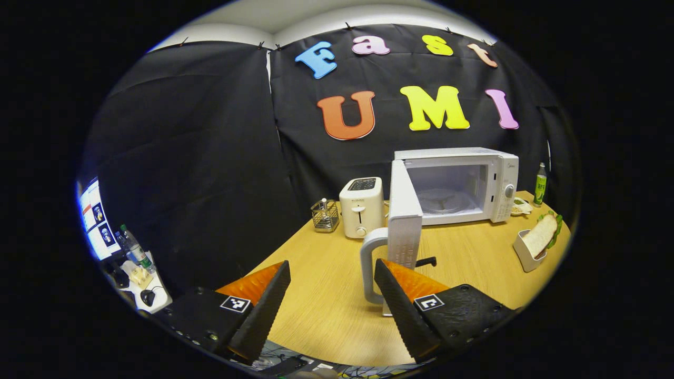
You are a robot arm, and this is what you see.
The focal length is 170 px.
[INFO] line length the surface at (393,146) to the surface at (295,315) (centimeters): 79
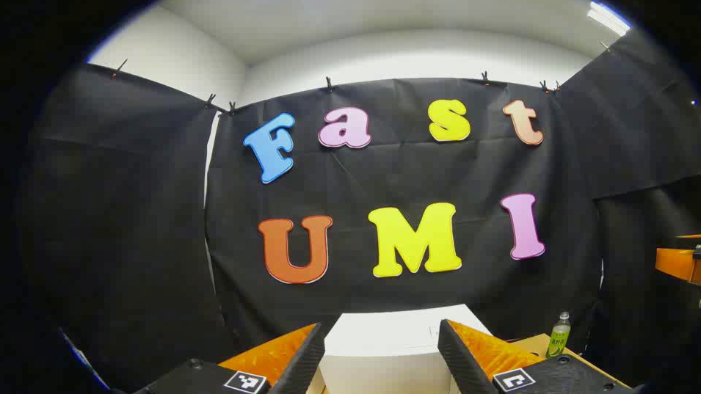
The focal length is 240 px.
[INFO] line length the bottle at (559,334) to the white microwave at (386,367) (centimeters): 48
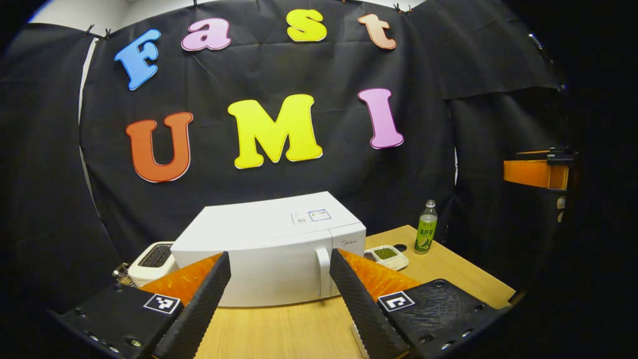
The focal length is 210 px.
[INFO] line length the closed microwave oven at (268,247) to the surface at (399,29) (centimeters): 118
